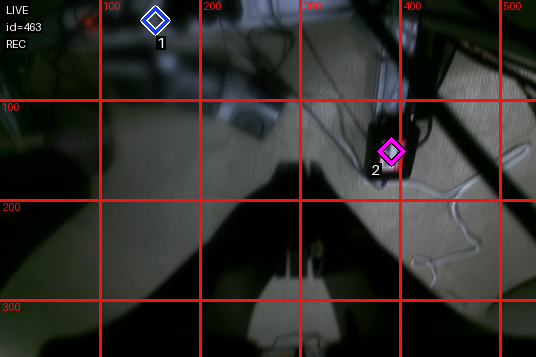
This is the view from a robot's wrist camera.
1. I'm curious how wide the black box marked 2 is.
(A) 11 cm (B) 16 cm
(A)
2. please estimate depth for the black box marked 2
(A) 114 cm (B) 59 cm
(B)
